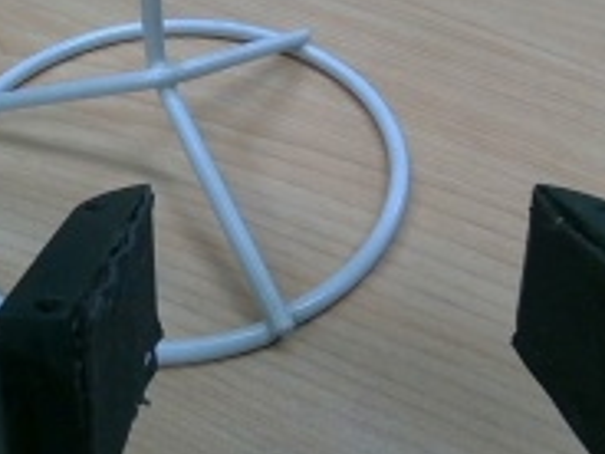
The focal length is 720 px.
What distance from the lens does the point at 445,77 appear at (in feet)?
0.792

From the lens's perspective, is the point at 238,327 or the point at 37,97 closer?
the point at 238,327

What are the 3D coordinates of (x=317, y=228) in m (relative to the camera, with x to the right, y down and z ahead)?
(0.004, 0.000, 0.194)

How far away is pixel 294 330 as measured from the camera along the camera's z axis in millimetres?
172

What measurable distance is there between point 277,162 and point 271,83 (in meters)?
0.038

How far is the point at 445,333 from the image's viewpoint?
174mm

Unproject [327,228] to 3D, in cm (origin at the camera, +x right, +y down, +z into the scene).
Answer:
(0.7, 0.0, 19.4)

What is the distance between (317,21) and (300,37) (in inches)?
1.07

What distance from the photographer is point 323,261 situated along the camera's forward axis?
0.187 meters

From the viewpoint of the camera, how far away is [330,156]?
21.3 centimetres

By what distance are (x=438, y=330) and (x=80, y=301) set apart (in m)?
0.117

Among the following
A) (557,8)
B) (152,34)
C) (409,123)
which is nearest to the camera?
(152,34)

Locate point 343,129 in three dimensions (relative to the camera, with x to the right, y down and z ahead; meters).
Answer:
(0.013, -0.030, 0.221)

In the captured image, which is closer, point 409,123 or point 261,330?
point 261,330

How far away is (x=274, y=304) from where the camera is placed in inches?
6.58

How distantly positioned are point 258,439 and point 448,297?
0.196ft

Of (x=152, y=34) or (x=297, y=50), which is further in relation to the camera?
(x=297, y=50)

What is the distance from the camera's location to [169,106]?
189 mm

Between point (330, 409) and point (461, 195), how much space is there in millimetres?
77

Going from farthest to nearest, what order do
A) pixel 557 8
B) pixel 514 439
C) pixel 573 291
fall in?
pixel 557 8
pixel 514 439
pixel 573 291

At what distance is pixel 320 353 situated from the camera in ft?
0.552

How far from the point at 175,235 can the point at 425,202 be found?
70 millimetres

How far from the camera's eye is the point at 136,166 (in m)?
0.206
